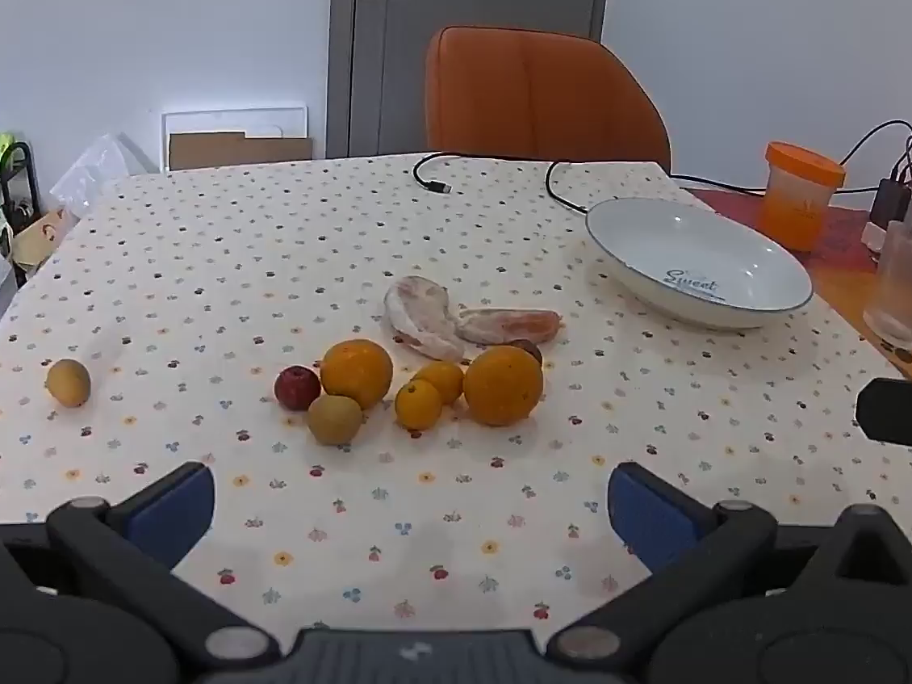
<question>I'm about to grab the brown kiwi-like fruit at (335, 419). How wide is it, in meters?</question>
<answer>0.029 meters</answer>
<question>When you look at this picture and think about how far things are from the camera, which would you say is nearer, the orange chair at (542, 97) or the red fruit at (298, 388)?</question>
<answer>The red fruit.</answer>
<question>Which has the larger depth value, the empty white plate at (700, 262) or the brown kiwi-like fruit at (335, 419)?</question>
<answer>The empty white plate, it's more distant.</answer>
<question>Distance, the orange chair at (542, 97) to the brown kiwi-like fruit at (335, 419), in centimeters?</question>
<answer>My estimate is 77.5 centimeters.</answer>
